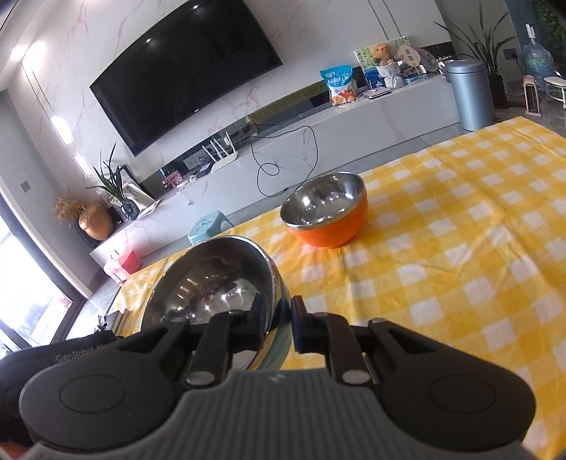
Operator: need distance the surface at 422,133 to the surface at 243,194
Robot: Approximately 46.3 in
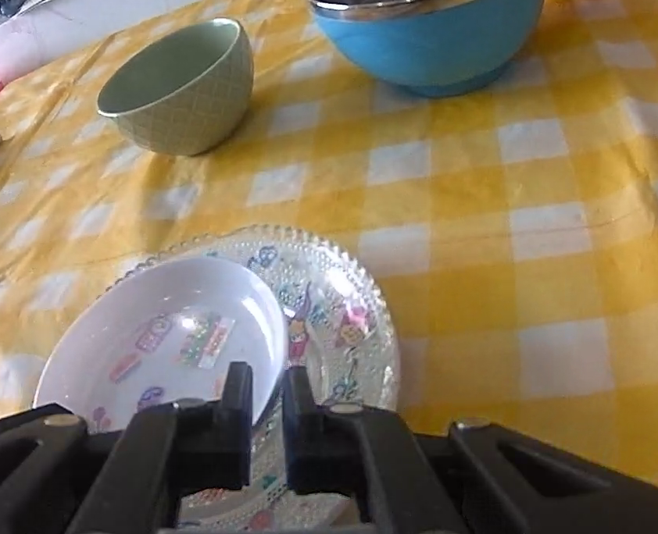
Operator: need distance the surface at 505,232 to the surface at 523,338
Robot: Approximately 1.9 in
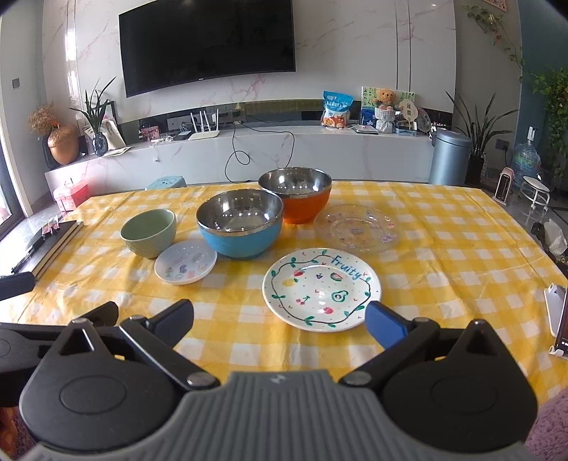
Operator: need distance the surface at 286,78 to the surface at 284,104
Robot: Approximately 7.3 in
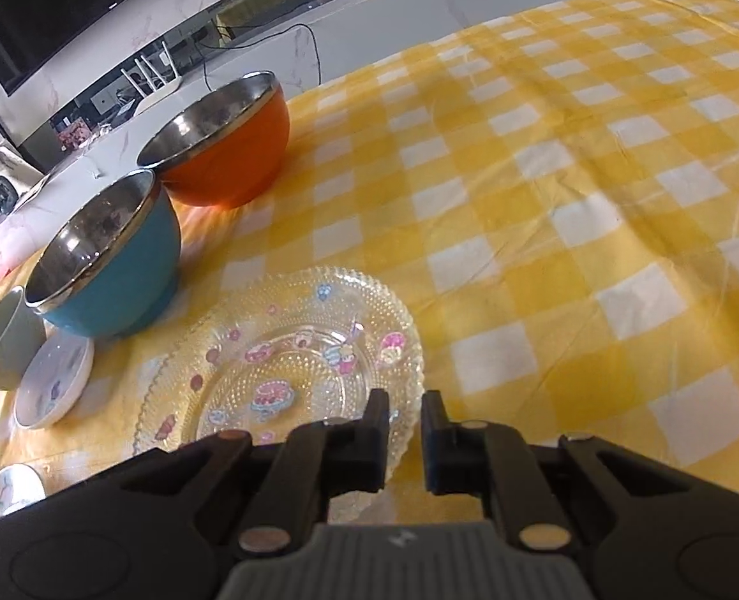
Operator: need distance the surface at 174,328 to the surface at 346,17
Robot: Approximately 51.6 in
